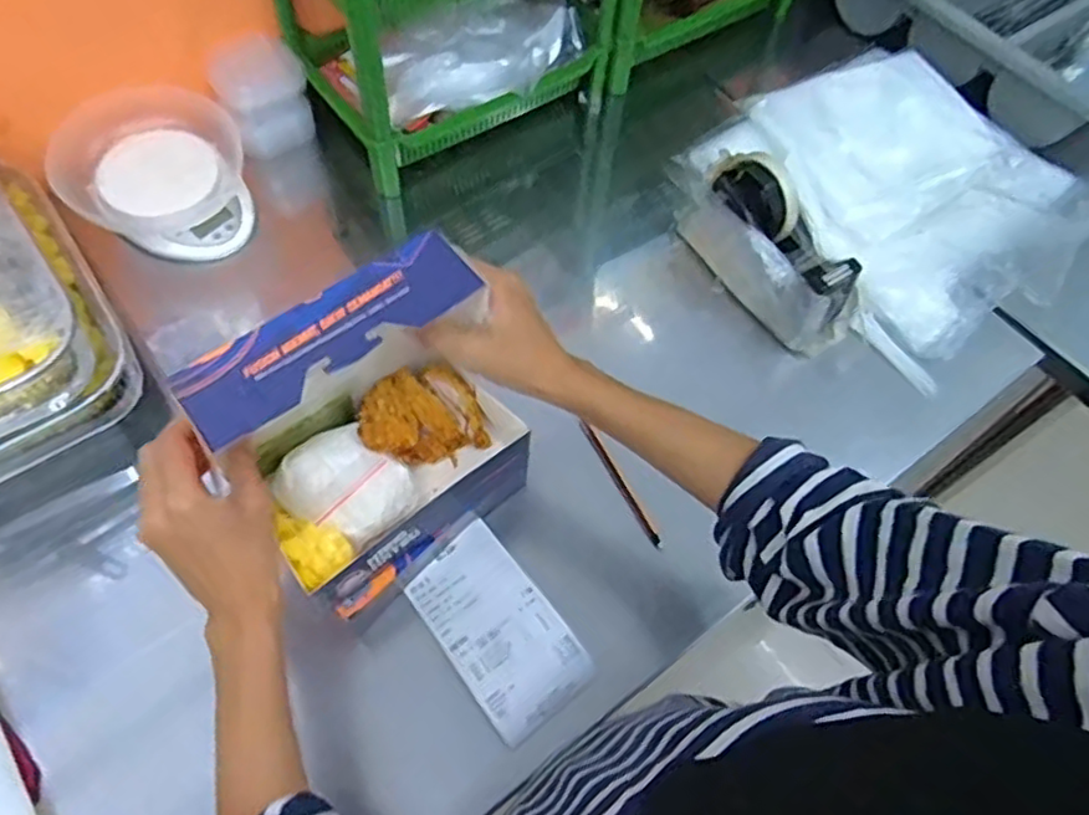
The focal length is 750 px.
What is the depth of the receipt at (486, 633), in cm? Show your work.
Endpoints: (437, 555), (557, 712)
True size ≈ 14.2 cm
Apparent size = √((557 − 437)² + (712 − 555)²) = 198 px
Depth = focal length × true size / apparent size = 750 × 14.2 / 198 = 53.8 cm
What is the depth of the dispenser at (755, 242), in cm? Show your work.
Endpoints: (675, 164), (833, 342)
True size ≈ 21.5 cm
Apparent size = √((833 − 675)² + (342 − 164)²) = 238 px
Depth = focal length × true size / apparent size = 750 × 21.5 / 238 = 67.8 cm
